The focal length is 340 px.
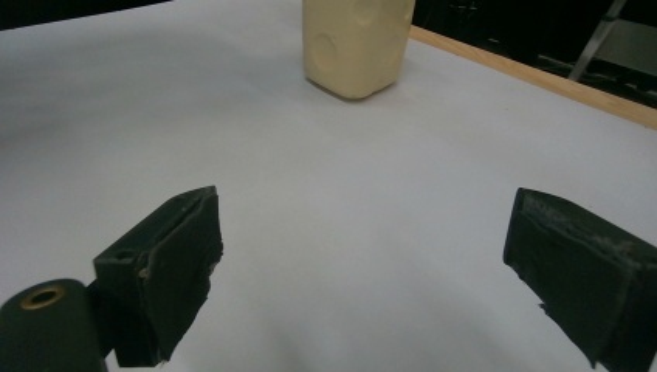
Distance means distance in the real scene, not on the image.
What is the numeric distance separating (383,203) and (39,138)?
0.28 metres

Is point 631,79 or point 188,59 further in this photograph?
point 631,79

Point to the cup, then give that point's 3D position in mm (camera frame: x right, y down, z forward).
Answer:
(357,42), at (24, -118, 278)

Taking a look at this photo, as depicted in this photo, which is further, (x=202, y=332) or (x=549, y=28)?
(x=549, y=28)

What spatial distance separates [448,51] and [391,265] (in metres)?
0.33

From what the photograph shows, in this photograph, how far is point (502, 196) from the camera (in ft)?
0.79

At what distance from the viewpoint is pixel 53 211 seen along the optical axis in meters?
0.22

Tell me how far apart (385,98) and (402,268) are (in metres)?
0.19

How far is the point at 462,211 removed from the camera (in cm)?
22.9

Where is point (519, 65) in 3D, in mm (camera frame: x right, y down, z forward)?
(257, -160, 447)

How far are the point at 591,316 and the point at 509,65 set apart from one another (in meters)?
0.46

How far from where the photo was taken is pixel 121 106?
0.30 metres

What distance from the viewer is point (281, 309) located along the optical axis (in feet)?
0.58

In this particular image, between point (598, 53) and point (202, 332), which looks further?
point (598, 53)

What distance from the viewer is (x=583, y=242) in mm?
67

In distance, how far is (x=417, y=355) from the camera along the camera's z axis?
0.530 ft

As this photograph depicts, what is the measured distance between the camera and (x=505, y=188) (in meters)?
0.25

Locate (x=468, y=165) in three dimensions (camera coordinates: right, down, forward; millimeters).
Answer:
(111, -16, 265)
